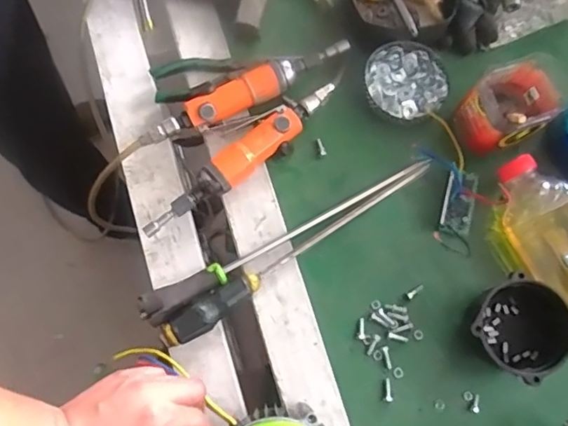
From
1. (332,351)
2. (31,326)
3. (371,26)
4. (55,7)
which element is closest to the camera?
(332,351)

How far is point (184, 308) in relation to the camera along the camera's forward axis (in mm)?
586

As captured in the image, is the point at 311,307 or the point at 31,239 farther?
the point at 31,239

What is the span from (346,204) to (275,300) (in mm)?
139

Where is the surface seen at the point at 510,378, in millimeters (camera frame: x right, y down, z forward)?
(247, 180, 591)

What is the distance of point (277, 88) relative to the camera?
2.163 feet

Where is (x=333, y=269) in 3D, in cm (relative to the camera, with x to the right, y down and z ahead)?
(5.7, 6.5, 62.5)

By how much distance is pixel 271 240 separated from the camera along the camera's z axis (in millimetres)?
630

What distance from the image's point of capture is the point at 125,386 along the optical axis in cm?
44.3

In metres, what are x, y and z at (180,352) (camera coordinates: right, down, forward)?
(-0.111, 0.150, 0.583)

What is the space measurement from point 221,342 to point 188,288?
7.2 cm

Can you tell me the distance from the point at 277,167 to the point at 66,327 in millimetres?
929

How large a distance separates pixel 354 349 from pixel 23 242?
105.8cm

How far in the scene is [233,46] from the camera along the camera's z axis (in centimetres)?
67.6

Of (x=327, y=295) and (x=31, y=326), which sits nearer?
(x=327, y=295)

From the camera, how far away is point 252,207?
0.640m

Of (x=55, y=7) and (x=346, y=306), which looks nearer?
(x=346, y=306)

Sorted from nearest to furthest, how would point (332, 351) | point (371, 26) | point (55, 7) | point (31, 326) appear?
point (332, 351), point (371, 26), point (31, 326), point (55, 7)

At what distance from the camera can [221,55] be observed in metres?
0.686

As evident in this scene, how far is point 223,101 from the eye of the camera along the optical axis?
643mm

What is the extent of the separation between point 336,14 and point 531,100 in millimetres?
266

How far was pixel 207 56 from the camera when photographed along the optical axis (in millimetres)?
686

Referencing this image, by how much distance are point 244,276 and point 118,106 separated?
10.68 inches
